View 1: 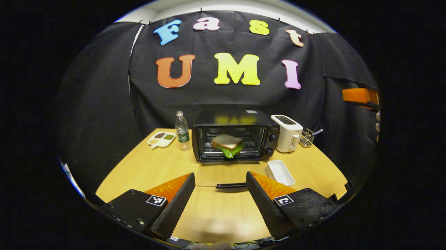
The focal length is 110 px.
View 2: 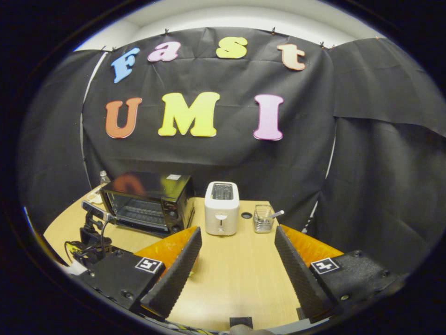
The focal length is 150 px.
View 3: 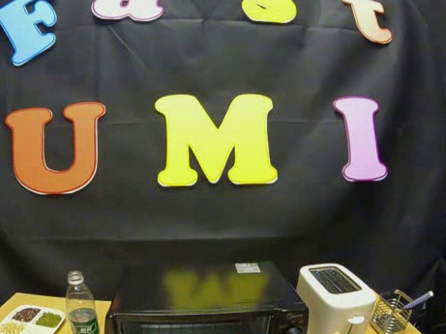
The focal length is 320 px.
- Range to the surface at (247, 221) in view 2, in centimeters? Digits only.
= 60
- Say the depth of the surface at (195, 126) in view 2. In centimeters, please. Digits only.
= 82
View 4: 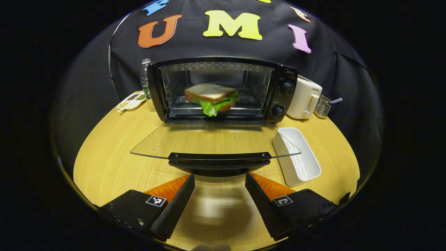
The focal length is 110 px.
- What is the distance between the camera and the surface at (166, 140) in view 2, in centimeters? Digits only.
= 83
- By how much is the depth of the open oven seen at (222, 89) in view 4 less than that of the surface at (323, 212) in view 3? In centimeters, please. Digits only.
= 61
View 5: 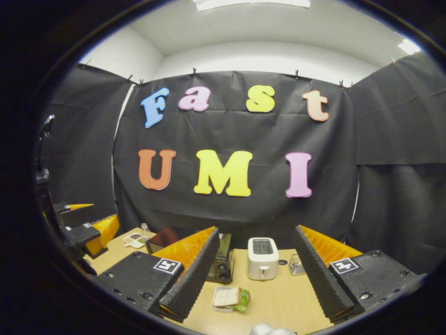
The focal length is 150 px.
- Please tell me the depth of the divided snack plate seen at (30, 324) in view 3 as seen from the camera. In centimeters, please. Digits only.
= 51
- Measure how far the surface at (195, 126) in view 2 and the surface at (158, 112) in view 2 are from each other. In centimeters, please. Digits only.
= 26
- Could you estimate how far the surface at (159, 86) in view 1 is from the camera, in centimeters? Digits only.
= 67
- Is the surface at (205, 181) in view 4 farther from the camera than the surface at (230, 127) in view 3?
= No
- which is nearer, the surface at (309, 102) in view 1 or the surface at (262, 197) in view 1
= surface at (262, 197) in view 1
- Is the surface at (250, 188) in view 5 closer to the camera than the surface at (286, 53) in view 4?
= No
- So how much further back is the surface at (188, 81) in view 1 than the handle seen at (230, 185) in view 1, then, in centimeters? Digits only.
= 40
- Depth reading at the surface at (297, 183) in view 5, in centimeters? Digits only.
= 80
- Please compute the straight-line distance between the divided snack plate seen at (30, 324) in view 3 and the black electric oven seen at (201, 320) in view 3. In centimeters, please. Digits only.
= 44
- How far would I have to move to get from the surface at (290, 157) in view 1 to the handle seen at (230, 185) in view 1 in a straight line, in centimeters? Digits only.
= 34
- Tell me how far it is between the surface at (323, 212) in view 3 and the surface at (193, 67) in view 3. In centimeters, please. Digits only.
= 60
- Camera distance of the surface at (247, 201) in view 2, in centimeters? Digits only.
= 78
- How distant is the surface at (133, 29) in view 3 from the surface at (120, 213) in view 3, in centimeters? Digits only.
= 62
